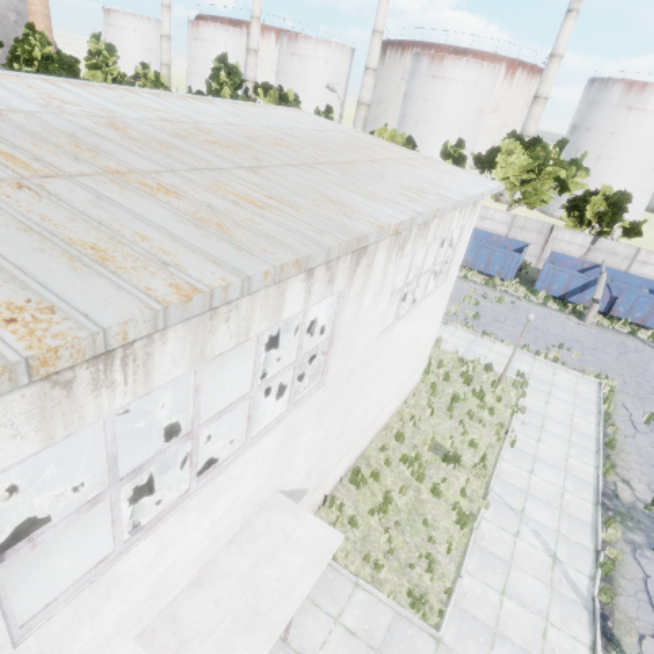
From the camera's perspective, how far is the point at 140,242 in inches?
159

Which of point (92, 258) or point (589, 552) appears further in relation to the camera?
point (589, 552)

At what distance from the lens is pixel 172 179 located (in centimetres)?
584

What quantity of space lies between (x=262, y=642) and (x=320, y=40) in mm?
82241

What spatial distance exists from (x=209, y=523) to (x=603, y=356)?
2430cm

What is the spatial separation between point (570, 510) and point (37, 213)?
15.3 meters

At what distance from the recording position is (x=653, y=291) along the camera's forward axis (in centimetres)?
3135

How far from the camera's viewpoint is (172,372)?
427 centimetres

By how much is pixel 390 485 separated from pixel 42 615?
33.4ft

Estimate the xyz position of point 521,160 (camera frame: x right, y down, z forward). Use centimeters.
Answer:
(1611, -1379, 3672)

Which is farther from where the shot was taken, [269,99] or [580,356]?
[269,99]

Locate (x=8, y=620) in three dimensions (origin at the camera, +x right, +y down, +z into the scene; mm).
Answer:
(-2808, 2588, 3713)

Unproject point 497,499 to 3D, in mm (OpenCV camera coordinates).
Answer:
(5138, 5242, 13207)

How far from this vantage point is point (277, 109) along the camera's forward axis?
15.5 meters

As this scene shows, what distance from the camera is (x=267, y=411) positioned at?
1463 cm

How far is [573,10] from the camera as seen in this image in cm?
5488

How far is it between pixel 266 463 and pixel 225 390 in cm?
839

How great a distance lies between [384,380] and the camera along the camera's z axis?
12.4 m

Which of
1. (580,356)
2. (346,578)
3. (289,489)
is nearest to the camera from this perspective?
(289,489)

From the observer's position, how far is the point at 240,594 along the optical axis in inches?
252

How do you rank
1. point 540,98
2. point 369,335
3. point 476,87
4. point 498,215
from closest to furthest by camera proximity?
point 369,335 < point 498,215 < point 540,98 < point 476,87

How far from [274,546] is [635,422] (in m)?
17.8

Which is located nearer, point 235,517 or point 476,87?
point 235,517
